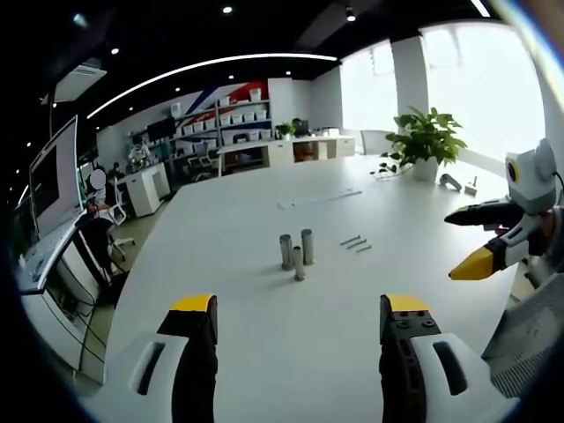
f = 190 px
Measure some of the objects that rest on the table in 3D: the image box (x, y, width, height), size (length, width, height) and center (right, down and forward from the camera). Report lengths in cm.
metal cylinder: [293, 246, 13, 35]; [1.6, 0.9, 6.1]; [2.7, 8.6, 28.3] cm

